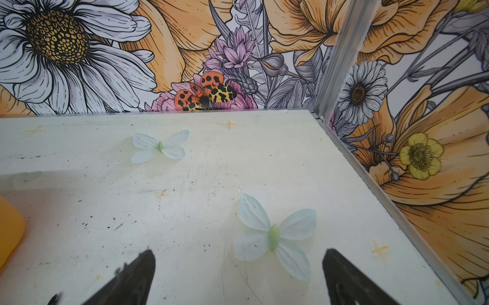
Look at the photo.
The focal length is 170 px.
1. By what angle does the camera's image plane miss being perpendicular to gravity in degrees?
48°.
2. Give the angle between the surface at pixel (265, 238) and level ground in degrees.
2°.
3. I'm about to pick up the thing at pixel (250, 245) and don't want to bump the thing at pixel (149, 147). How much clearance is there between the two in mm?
129 mm.
